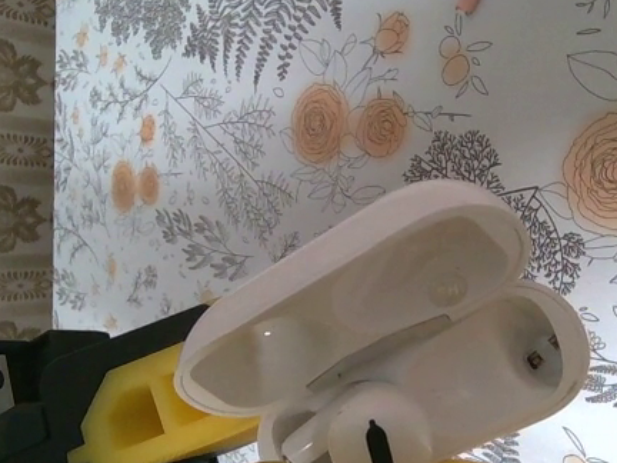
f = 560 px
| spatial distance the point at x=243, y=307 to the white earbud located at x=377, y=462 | 3.2cm |
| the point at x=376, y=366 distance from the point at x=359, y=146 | 17.9cm |
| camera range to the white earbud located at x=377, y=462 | 8.5cm |
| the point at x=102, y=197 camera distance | 46.9cm |
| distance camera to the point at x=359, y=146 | 26.2cm |
